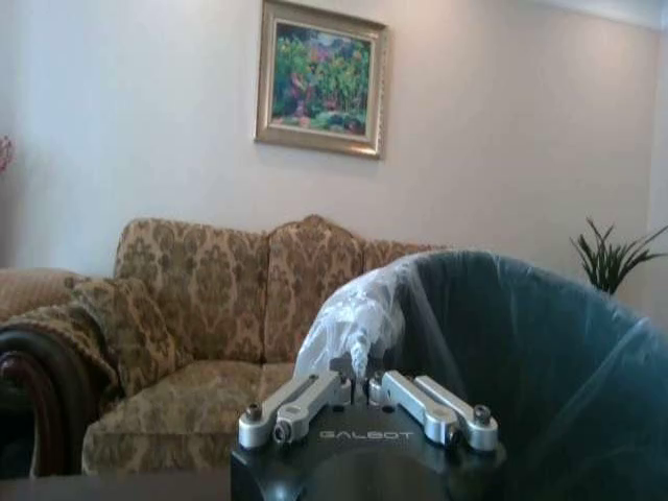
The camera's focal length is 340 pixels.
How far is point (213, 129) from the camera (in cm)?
206.3
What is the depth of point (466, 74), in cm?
235.7
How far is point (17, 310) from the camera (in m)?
1.368
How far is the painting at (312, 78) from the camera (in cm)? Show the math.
Actual span ≈ 81.4 cm
Edges: (259, 75), (386, 83)
Apparent span = √((386 − 259)² + (83 − 75)²) = 127 px
Depth = focal length × actual span ÷ apparent span = 340 × 81.4 ÷ 127 = 217.9 cm
